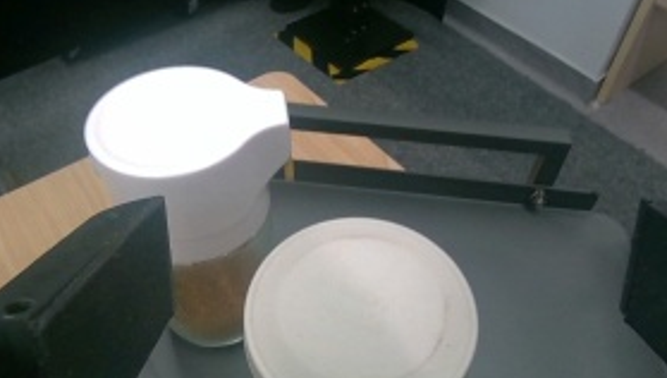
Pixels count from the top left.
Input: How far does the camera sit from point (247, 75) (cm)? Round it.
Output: 162 cm
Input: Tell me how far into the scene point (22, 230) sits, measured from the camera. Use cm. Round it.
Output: 49 cm
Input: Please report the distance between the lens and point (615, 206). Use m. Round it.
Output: 1.35 m
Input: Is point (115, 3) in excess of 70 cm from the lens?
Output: yes
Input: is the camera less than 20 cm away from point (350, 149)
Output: no
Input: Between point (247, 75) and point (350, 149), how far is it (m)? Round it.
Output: 1.16 m
